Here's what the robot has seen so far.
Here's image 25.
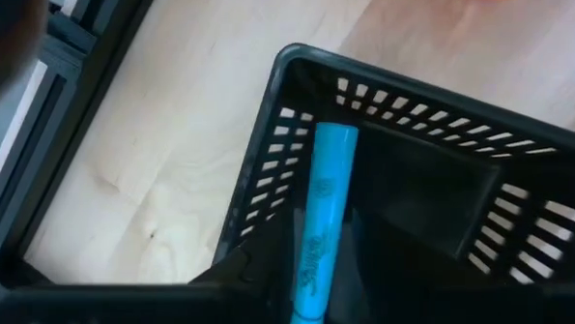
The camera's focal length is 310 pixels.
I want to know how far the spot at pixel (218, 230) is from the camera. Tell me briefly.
17.3 cm from the camera.
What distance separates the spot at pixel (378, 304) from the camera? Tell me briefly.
Estimated at 8.4 cm.
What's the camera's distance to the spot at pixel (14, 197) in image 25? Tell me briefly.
Estimated at 18.3 cm.
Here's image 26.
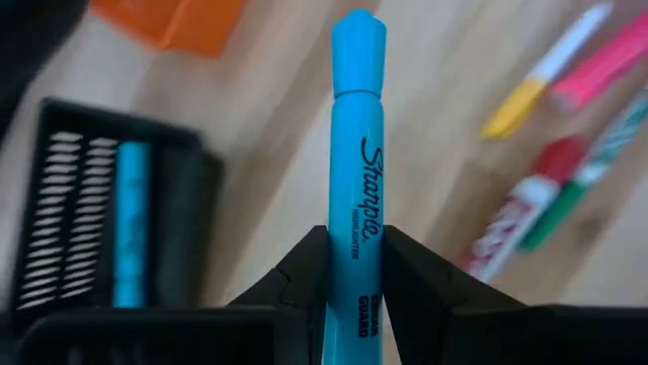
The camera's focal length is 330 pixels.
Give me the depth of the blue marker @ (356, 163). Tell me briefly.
9.3 cm or so.
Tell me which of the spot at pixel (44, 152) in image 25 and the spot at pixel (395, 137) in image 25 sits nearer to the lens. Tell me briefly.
The spot at pixel (395, 137) in image 25 is closer to the camera.
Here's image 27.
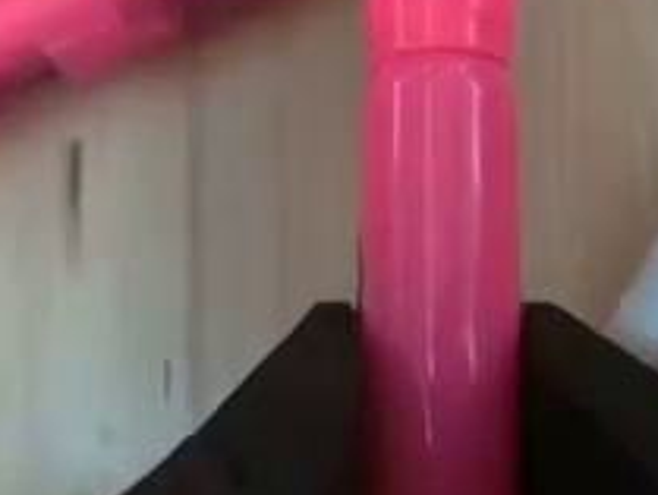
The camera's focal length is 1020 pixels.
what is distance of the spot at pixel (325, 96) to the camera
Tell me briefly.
Its depth is about 13.7 cm.
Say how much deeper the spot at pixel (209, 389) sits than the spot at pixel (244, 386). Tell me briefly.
4.6 cm behind.
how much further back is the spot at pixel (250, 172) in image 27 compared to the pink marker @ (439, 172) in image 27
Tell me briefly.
Roughly 4.1 cm.
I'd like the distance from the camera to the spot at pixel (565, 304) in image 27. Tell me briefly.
Its depth is about 12.9 cm.
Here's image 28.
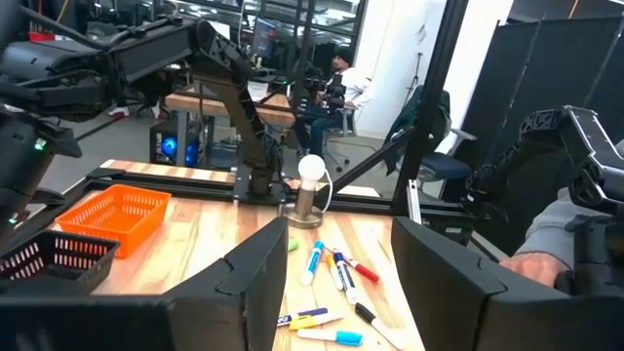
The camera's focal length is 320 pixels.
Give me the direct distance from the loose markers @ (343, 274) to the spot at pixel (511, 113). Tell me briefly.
~245.8 cm
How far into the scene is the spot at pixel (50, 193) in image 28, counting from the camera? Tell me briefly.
About 56.2 cm from the camera.
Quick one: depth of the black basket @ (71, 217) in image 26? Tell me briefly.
Looks like 22.1 cm.
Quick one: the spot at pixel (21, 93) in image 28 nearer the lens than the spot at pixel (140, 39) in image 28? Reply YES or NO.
YES.
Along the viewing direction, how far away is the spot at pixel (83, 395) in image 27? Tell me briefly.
The spot at pixel (83, 395) in image 27 sits about 13.3 cm away.
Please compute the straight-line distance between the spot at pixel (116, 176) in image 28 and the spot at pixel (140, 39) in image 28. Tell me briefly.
approx 50.0 cm
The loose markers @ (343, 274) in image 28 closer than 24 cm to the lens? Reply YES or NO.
NO.
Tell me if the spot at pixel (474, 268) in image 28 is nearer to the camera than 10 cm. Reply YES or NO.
YES.
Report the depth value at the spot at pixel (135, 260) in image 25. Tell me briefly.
Estimated at 18.7 cm.
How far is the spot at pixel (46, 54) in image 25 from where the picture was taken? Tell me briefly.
Depth: 16.0 cm.
